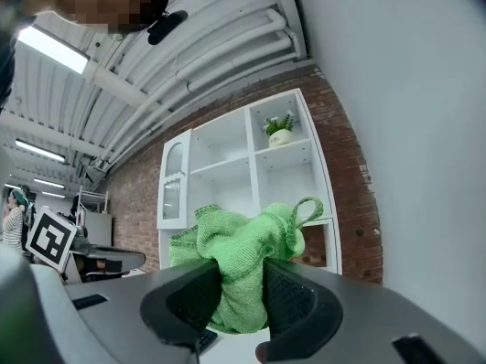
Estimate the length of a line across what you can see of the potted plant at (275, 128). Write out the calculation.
Physical size ≈ 11.9 cm
Endpoints: (266, 128), (291, 128)
Apparent size = 291 - 266 = 25 px
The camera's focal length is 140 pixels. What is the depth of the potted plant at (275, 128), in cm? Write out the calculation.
Depth = focal length · physical size / apparent size = 140 · 11.9 / 25 = 66.6 cm
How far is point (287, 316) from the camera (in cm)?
6.8
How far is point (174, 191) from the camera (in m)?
0.813
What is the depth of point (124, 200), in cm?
187.6
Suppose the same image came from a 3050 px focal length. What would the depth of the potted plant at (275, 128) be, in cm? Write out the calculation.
Depth = focal length · physical size / apparent size = 3050 · 11.9 / 25 = 1451.8 cm
